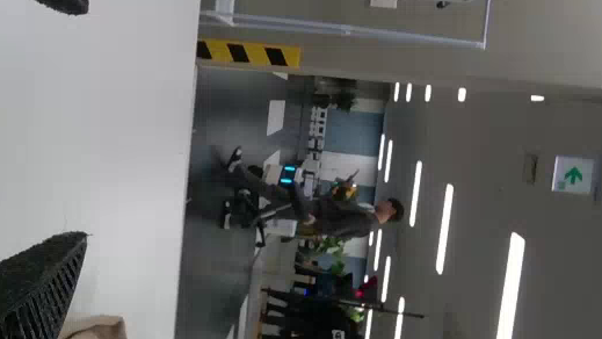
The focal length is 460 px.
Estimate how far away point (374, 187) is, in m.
10.077
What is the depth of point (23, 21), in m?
0.290
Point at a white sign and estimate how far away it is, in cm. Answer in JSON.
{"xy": [574, 172], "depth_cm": 286.4}
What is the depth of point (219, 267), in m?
4.635
